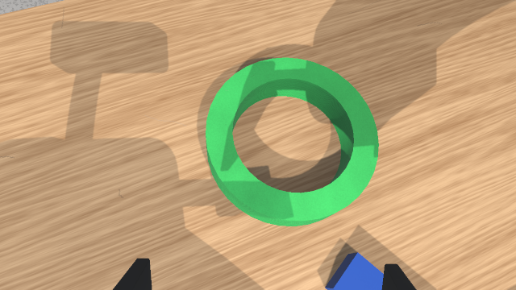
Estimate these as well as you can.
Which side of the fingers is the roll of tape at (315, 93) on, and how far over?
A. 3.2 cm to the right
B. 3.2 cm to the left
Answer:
A
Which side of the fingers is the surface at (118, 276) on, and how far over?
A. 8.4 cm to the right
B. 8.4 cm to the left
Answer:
B
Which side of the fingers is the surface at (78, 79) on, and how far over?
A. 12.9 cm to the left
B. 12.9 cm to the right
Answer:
A
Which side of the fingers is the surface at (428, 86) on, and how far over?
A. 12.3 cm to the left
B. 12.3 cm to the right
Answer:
B
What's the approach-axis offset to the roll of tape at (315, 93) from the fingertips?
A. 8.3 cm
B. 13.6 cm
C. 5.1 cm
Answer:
B
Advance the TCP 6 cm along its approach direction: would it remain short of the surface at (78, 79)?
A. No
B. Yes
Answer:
B
